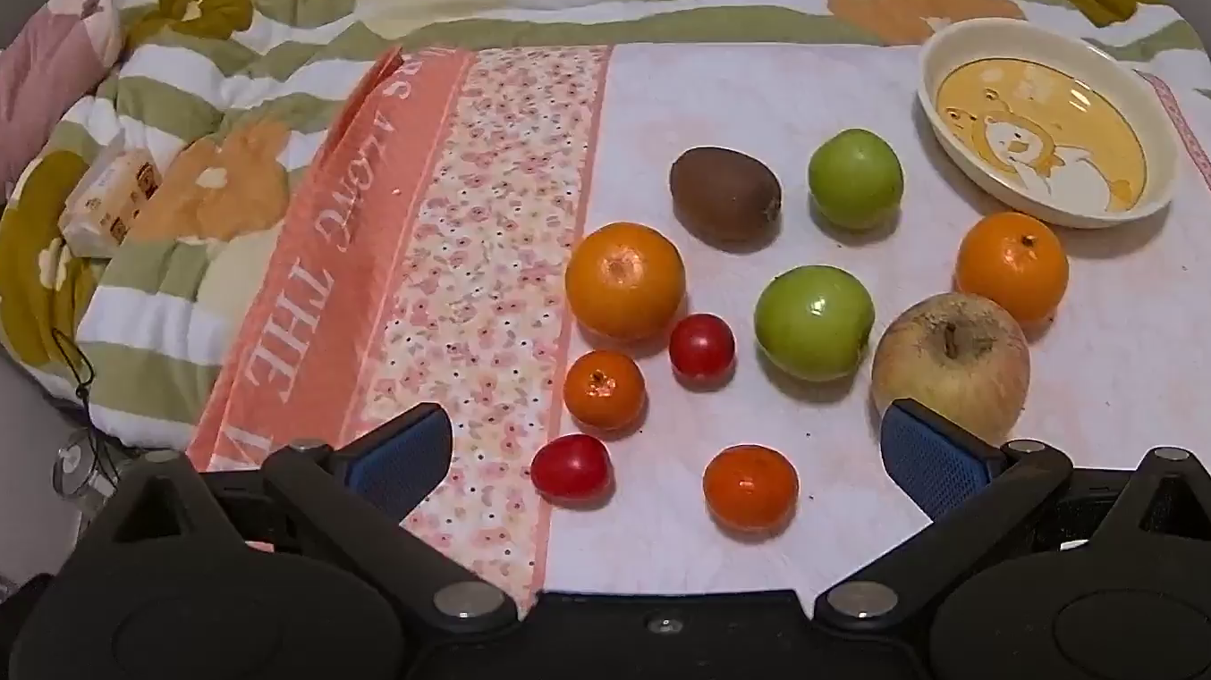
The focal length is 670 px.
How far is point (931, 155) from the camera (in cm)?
39.7
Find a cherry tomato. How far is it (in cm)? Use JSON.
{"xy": [700, 348], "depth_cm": 30.4}
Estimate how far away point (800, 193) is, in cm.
38.6
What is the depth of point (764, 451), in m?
0.27
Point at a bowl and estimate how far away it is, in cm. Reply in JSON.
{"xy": [1047, 121], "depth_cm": 40.5}
